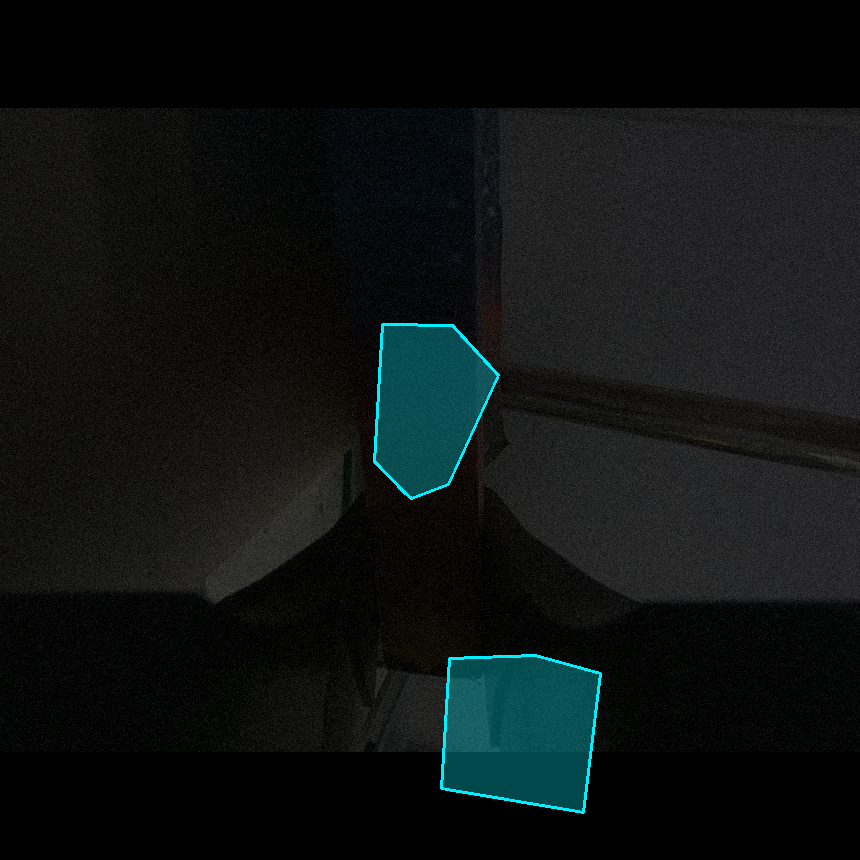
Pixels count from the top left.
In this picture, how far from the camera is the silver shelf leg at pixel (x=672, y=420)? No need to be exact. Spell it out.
twenty-five centimetres
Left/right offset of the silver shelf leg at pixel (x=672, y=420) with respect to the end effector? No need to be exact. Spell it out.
right by eleven centimetres
